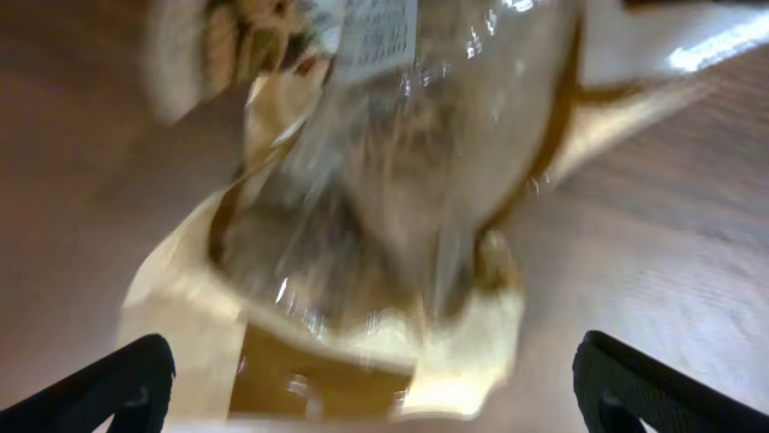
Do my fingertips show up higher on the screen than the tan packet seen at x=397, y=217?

No.

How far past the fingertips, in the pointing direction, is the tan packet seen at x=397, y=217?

4.8 cm.

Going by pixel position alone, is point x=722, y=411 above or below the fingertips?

Below.

